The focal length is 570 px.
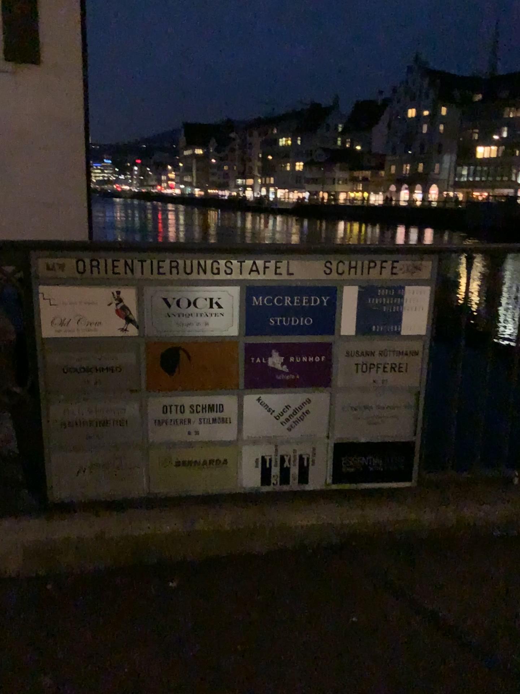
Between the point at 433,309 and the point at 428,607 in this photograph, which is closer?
the point at 428,607

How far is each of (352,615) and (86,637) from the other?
833 mm

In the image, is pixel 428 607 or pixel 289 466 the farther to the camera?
pixel 289 466

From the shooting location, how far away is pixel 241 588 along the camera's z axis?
1964 mm

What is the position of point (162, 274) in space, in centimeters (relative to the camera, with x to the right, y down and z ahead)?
(-33, -23, 198)

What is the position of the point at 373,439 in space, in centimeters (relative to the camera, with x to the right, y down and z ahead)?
(45, 39, 223)

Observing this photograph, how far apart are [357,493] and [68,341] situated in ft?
4.08

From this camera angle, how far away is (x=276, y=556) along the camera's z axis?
213 cm

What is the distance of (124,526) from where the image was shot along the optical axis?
2107mm

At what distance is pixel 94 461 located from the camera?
2.10 meters

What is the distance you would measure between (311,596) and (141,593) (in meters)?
0.58

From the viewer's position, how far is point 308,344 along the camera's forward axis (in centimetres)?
210

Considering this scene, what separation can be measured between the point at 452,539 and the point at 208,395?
1093 millimetres

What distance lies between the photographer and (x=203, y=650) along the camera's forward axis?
67.2 inches

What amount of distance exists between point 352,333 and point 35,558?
1400mm

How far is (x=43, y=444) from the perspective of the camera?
207cm

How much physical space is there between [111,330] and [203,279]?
366mm

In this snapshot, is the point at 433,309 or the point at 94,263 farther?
the point at 433,309

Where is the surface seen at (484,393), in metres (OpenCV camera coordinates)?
(0.90, 0.21, 2.29)

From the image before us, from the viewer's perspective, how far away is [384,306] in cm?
209

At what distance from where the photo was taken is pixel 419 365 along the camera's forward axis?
2186mm
